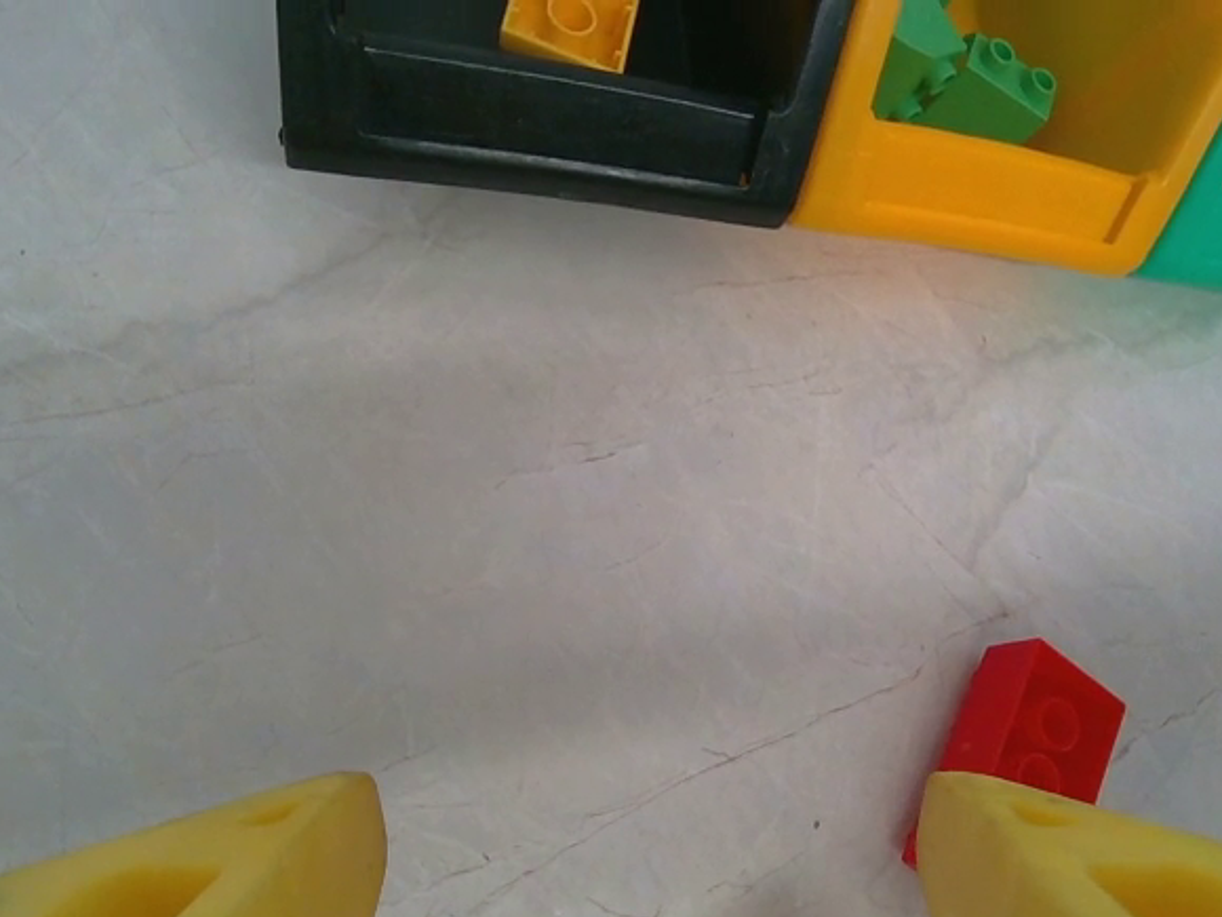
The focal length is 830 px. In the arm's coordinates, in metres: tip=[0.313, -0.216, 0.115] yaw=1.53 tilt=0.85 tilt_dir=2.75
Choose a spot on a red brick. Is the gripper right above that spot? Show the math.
Red brick: at (1031, 728)
Spot straight below the gripper: (489, 810)
Offset right in the picture ~ 0.128 m
Offset up in the picture ~ 0.017 m
Picture right, in the arm's axes = (cos(yaw), sin(yaw)) = (cos(1.53), sin(1.53)) = (0.041, 0.999)
Picture up, in the arm's axes = (-sin(yaw), cos(yaw)) = (-0.999, 0.041)
Move = offset right * picture right + offset up * picture up = 0.128 * (0.041, 0.999) + 0.017 * (-0.999, 0.041) = (-0.012, 0.129) m
Target = tip + move = (0.313, -0.216) + (-0.012, 0.129) = (0.301, -0.087) m
Distance to move = sqrt((-0.012)**2 + 0.129**2) = 0.130 m
Lined up (within 0.02 m)? 0.130 >= 0.02, so no
